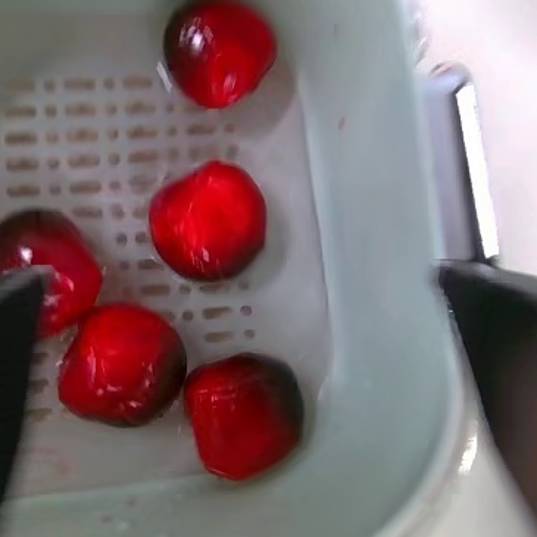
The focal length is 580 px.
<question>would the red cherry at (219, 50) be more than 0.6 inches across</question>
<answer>yes</answer>
